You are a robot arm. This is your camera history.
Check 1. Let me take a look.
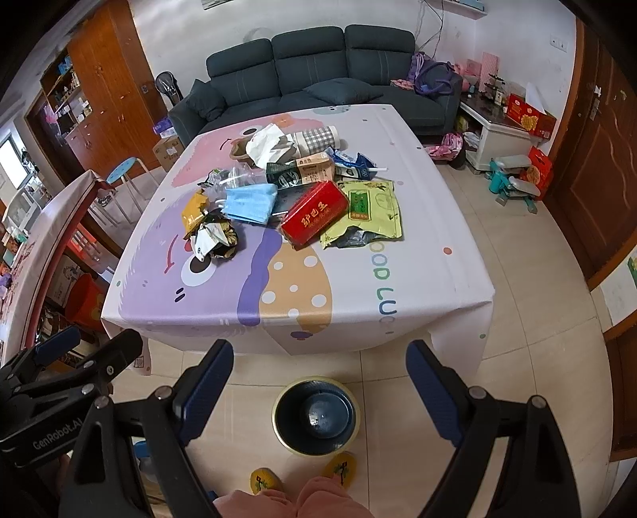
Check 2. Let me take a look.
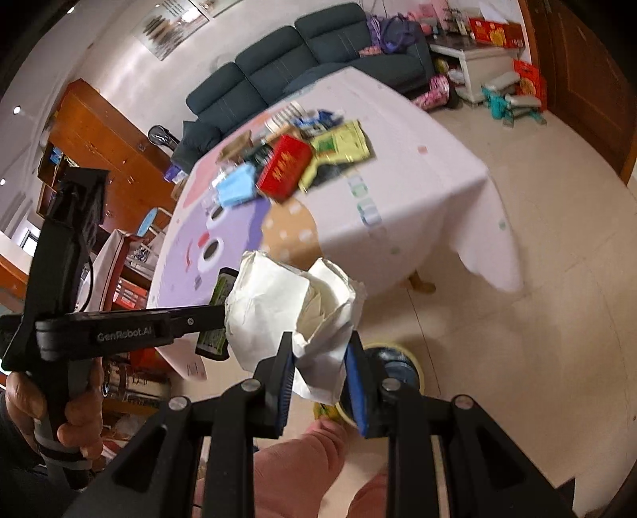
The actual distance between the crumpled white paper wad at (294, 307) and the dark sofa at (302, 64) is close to 215.1 centimetres.
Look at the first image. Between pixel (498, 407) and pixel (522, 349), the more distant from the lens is pixel (522, 349).
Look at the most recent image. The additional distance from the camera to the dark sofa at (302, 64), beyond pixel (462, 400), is 135.1 centimetres.
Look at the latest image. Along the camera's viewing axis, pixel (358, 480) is 62.6 centimetres out.
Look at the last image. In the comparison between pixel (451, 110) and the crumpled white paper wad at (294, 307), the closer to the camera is the crumpled white paper wad at (294, 307).
